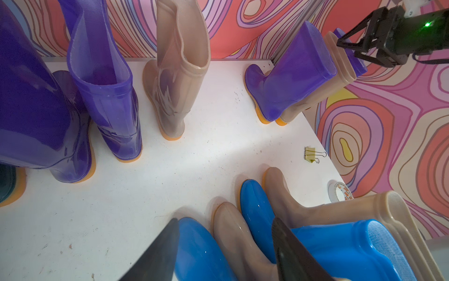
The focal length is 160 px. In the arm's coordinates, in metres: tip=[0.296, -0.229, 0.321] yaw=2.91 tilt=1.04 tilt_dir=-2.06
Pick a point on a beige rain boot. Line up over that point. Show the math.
Beige rain boot: at (384, 207)
Spot straight below the gripper: (168, 232)
Error right in the picture ≈ 0.268 m
Error up in the picture ≈ 0.027 m
Picture right, in the arm's axes = (cos(yaw), sin(yaw)) = (cos(2.91), sin(2.91)) = (-0.973, 0.230)
Picture up, in the arm's axes = (-sin(yaw), cos(yaw)) = (-0.230, -0.973)
Move = error right · picture right + error up · picture up = 0.268 · (-0.973, 0.230) + 0.027 · (-0.230, -0.973) = (-0.267, 0.035) m
New position = tip + move = (0.296, -0.229) + (-0.267, 0.035) = (0.029, -0.194) m
Distance to move = √((-0.267)² + 0.035²) = 0.269 m
Lined up already (within 0.02 m)? 0.269 ≥ 0.02, so no
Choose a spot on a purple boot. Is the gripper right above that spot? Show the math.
Purple boot: at (304, 68)
Spot straight below the gripper: (168, 232)
Error right in the picture ≈ 0.242 m
Error up in the picture ≈ 0.328 m
Picture right, in the arm's axes = (cos(yaw), sin(yaw)) = (cos(2.91), sin(2.91)) = (-0.973, 0.230)
Picture up, in the arm's axes = (-sin(yaw), cos(yaw)) = (-0.230, -0.973)
Move = error right · picture right + error up · picture up = 0.242 · (-0.973, 0.230) + 0.328 · (-0.230, -0.973) = (-0.311, -0.263) m
New position = tip + move = (0.296, -0.229) + (-0.311, -0.263) = (-0.015, -0.492) m
Distance to move = √((-0.311)² + (-0.263)²) = 0.407 m
Lined up (within 0.02 m)? 0.407 ≥ 0.02, so no
